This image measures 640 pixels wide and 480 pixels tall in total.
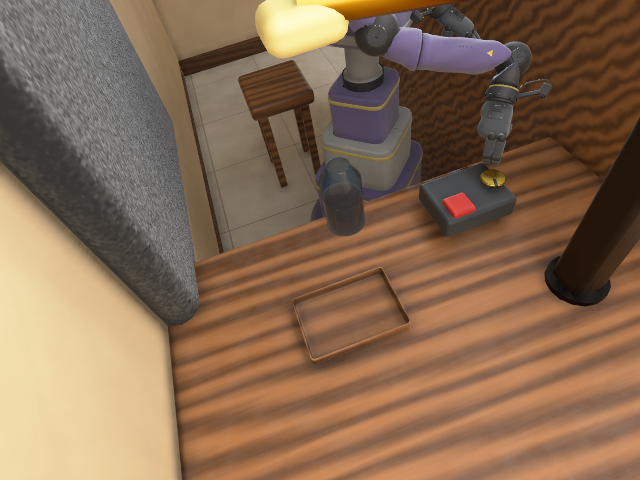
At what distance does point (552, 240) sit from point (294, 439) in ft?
2.12

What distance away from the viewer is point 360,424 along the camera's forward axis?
2.215 ft

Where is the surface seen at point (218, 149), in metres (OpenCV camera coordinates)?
(-0.629, -0.561, 2.480)

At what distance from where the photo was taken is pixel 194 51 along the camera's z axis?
10.145ft

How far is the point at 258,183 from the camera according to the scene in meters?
2.24

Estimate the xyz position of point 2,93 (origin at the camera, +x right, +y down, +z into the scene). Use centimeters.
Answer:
(-34.8, -16.1, 43.8)

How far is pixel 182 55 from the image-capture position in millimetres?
3086

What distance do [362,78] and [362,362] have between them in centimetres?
84.6

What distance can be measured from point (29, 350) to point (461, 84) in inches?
53.15

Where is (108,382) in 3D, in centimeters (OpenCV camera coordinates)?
(-29.6, 20.0, 56.1)

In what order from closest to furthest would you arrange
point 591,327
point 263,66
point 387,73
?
1. point 591,327
2. point 387,73
3. point 263,66

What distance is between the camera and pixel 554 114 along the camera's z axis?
0.98m

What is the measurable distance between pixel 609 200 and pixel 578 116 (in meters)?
0.43

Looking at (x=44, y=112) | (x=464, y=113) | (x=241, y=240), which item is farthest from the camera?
(x=241, y=240)

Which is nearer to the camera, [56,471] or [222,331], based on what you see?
[56,471]

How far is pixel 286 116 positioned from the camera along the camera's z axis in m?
2.59

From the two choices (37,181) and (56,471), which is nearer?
(56,471)

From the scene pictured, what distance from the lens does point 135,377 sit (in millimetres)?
642

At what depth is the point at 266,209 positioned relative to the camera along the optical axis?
2.10 meters

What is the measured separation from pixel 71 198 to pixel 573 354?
32.80 inches

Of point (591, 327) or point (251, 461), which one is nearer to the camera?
point (251, 461)

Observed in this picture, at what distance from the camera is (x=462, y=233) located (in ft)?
2.89

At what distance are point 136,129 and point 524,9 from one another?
0.94m
